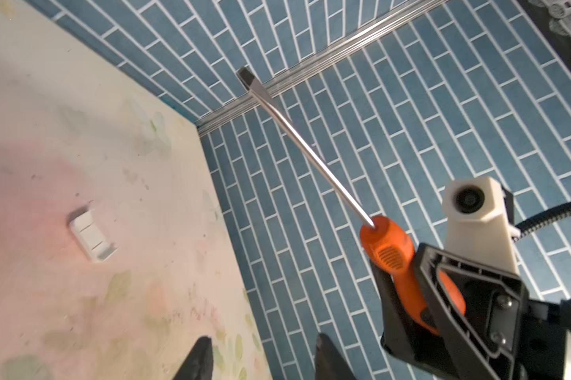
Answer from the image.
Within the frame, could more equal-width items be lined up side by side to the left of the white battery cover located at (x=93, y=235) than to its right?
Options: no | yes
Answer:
no
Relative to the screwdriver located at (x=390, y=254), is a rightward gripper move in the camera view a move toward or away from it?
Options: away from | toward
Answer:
toward
